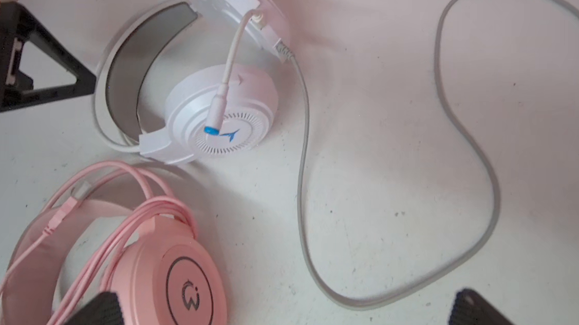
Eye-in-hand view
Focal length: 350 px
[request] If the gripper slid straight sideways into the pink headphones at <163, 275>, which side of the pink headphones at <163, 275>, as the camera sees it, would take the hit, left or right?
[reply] right
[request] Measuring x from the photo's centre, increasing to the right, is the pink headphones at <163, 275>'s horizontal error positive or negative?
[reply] negative
